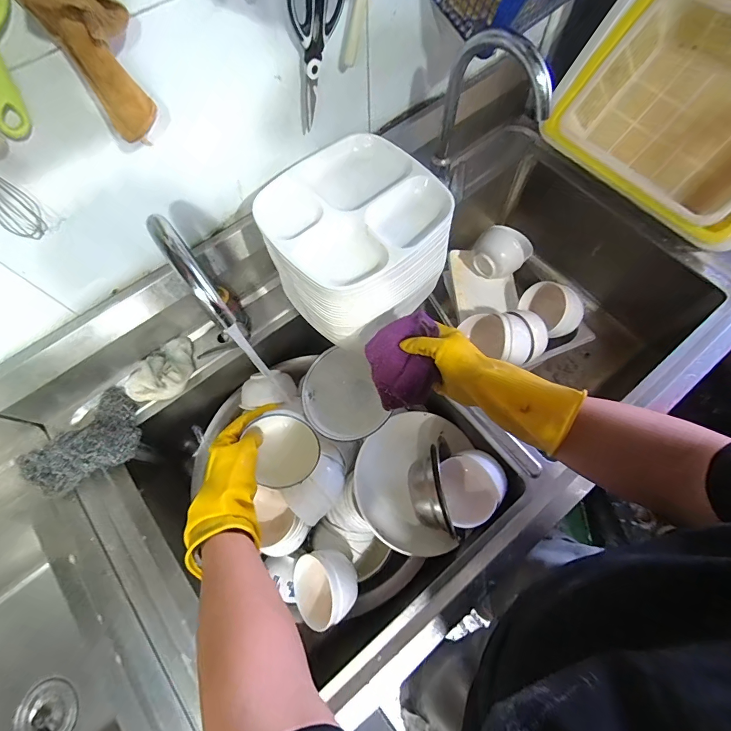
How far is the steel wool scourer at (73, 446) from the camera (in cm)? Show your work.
Endpoints: (33, 485), (137, 404)
Actual span: about 21.7 cm
Span in pixels = sqrt((137 - 33)^2 + (485 - 404)^2) = 132 px
Focal length: about 380 px
Distance = focal length * actual span / span in pixels = 380 * 21.7 / 132 = 62.5 cm
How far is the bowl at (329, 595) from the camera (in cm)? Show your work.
Endpoints: (324, 549), (324, 631)
Actual span: about 13.9 cm
Span in pixels = 631 - 549 = 82 px
Distance = focal length * actual span / span in pixels = 380 * 13.9 / 82 = 64.4 cm
